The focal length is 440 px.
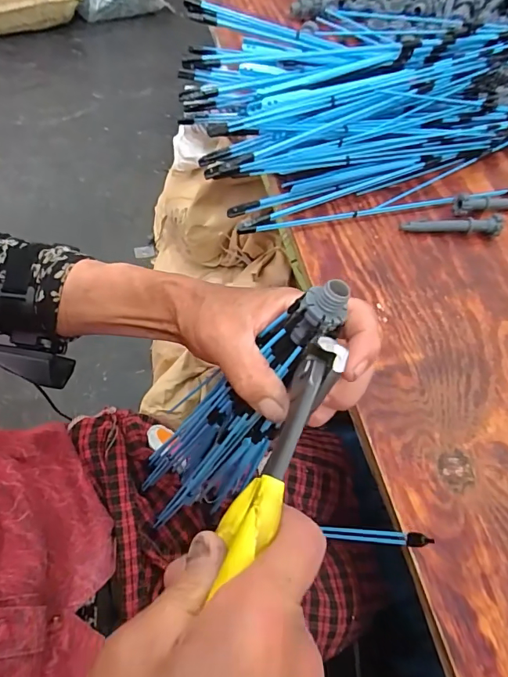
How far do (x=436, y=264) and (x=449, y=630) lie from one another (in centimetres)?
31.5

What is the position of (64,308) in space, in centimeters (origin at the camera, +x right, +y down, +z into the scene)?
(-14.8, -2.3, 33.5)

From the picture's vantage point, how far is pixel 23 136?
65.81 inches

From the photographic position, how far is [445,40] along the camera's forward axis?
0.477m

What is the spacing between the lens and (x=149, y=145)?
1.647 m

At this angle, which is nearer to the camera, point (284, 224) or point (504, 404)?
point (504, 404)

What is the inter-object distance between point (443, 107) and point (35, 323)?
0.448 meters

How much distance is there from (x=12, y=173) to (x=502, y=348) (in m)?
1.795

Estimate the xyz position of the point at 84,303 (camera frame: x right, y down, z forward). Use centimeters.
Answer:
(-12.9, -2.6, 32.9)

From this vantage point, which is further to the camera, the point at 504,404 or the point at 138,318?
the point at 504,404

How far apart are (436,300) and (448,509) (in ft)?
0.630

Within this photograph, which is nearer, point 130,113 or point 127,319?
point 127,319

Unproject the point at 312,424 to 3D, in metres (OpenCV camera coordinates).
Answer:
(0.035, 0.053, 0.268)

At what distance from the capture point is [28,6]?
6.220 feet

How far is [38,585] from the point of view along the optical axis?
0.857ft

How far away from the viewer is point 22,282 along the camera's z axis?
0.336 m

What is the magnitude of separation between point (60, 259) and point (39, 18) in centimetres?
223.6

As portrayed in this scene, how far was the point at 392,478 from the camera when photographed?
336 millimetres

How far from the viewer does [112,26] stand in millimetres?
2115

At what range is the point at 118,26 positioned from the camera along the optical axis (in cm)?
213.3

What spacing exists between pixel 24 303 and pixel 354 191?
13.37 inches

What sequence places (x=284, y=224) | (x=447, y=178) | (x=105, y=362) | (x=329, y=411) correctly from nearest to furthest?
(x=329, y=411) < (x=284, y=224) < (x=447, y=178) < (x=105, y=362)

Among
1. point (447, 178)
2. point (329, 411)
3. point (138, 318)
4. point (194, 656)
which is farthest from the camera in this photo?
point (447, 178)
